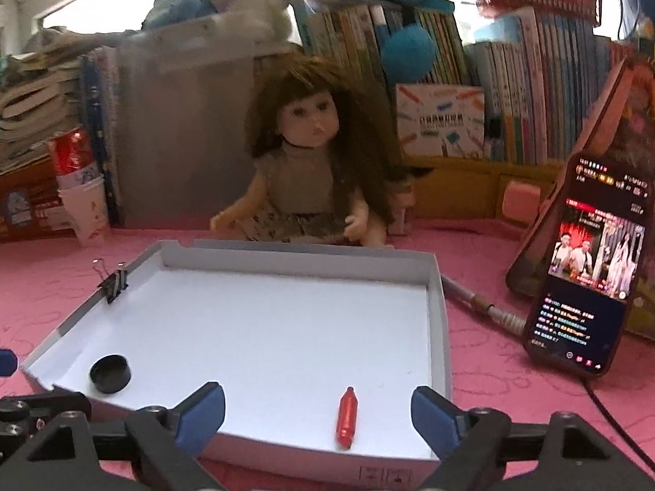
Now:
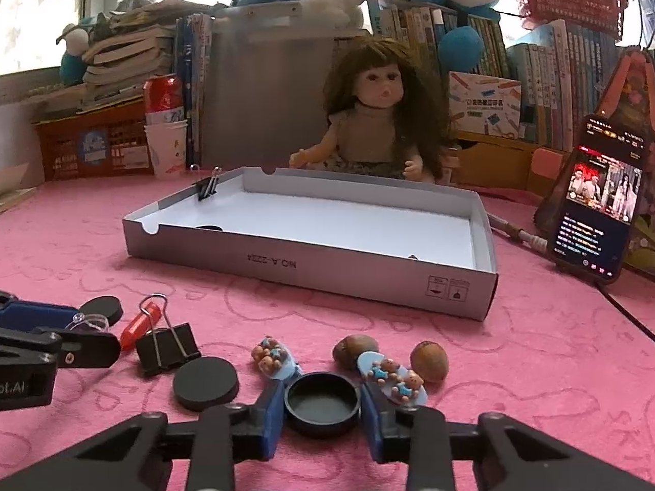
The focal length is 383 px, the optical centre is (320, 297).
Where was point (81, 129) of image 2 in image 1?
[3, 189]
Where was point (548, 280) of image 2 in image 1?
[523, 385]
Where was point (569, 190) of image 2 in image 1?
[552, 262]
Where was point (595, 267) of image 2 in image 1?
[581, 360]
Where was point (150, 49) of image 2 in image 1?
[55, 97]
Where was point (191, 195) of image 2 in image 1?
[97, 301]
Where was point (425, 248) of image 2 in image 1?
[369, 359]
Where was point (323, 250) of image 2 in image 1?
[227, 437]
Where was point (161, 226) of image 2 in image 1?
[56, 386]
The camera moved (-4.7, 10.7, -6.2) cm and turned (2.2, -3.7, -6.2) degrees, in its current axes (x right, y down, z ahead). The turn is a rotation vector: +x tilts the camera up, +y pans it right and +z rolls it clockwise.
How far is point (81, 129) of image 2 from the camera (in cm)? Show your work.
Match in image 1: (3, 189)
Lens distortion: too large to triangulate
Depth ≈ 64.1 cm
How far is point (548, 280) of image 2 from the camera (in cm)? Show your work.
Match in image 1: (523, 385)
Lens distortion: too large to triangulate
Depth ≈ 29.5 cm
